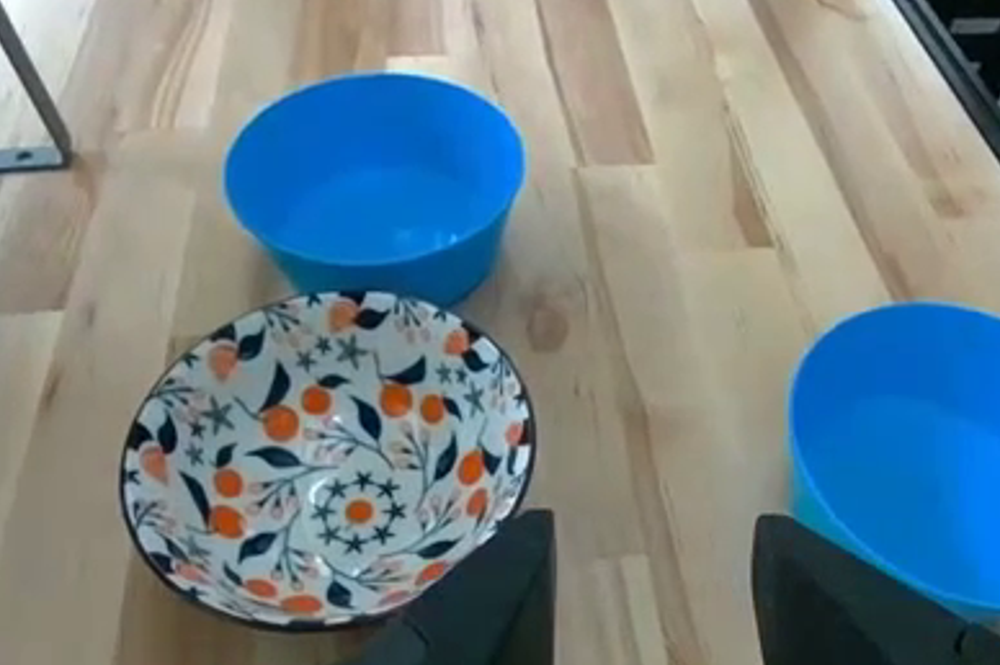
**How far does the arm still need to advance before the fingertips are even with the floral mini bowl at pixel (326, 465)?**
Around 17.4 cm forward.

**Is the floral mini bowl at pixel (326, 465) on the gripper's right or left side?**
Left.

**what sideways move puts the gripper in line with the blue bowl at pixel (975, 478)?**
13.6 cm right.

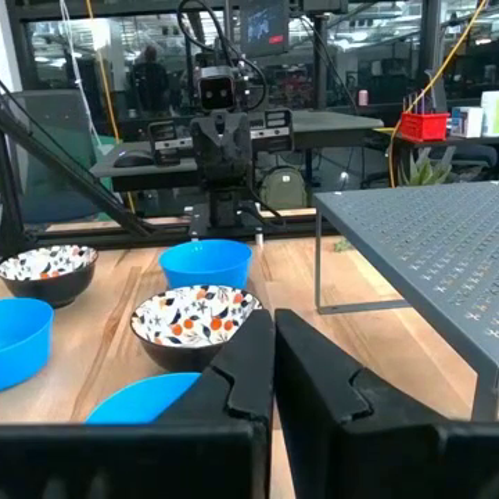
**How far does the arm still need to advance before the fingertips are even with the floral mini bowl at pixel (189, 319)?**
Around 31.0 cm forward.

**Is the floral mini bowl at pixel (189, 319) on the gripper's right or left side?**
Left.

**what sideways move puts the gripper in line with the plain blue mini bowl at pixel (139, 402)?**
7.8 cm left.

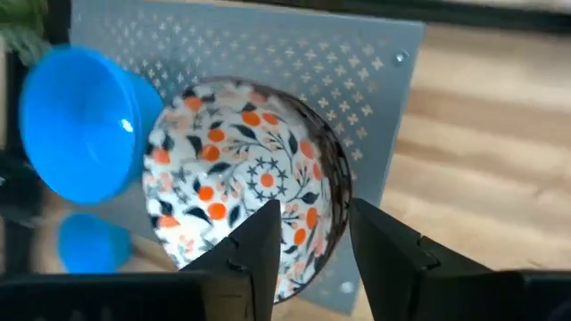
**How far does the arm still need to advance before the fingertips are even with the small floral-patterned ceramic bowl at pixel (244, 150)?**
Around 6.8 cm forward.

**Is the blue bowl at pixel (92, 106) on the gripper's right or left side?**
Left.

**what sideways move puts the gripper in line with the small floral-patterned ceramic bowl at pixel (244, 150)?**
3.8 cm left.

